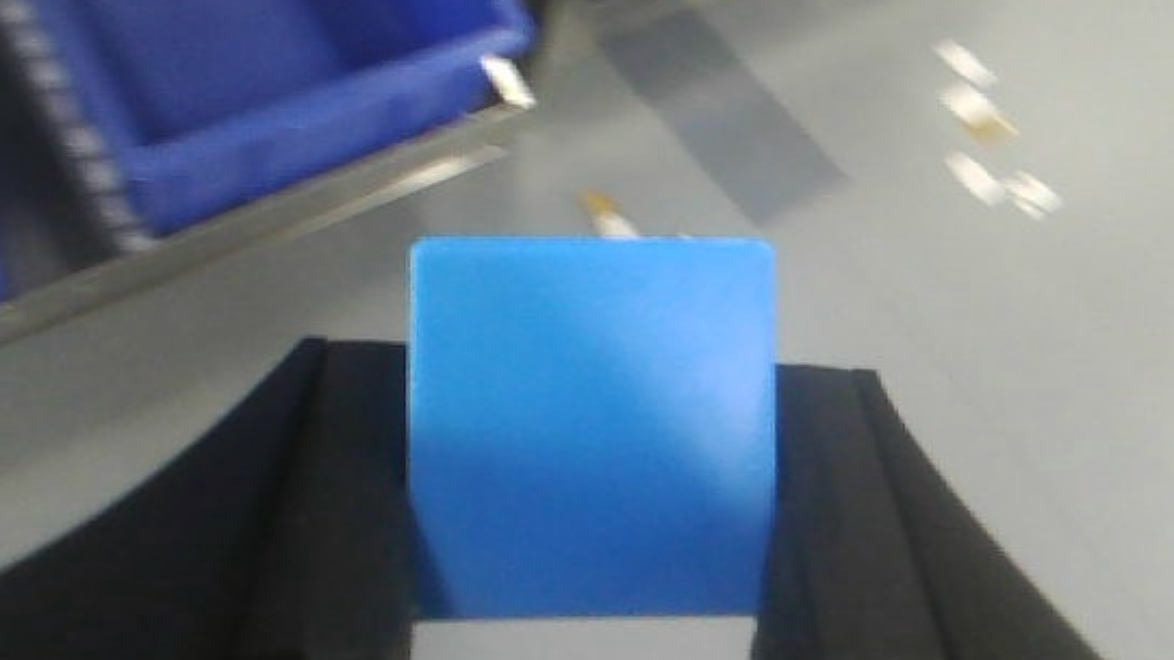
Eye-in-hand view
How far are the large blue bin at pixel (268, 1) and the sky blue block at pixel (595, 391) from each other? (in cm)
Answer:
~102 centimeters
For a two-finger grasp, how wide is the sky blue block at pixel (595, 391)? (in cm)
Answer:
About 4 centimeters across.
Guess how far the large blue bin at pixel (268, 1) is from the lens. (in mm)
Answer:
I'd estimate 1061 millimeters.
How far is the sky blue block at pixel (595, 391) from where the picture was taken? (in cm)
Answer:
That's 11 centimeters.
